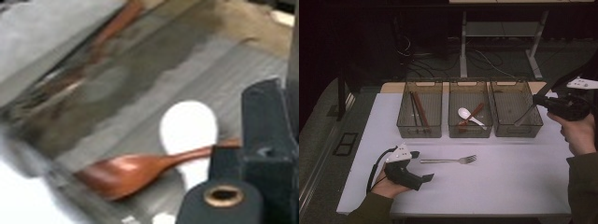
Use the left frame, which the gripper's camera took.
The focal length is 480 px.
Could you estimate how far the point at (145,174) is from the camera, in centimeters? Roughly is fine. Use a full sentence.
The distance from the camera to the point at (145,174) comes out to 37 cm.
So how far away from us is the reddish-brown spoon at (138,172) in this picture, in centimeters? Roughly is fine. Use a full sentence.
Judging by eye, the reddish-brown spoon at (138,172) is 38 cm from the camera.
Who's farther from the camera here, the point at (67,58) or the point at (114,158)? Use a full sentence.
Between the point at (67,58) and the point at (114,158), the one lying at greater depth is the point at (67,58).
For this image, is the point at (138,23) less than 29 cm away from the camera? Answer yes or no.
No.
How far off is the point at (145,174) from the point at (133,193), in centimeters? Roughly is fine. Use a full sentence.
A straight line from the point at (133,193) to the point at (145,174) would be 2 cm long.
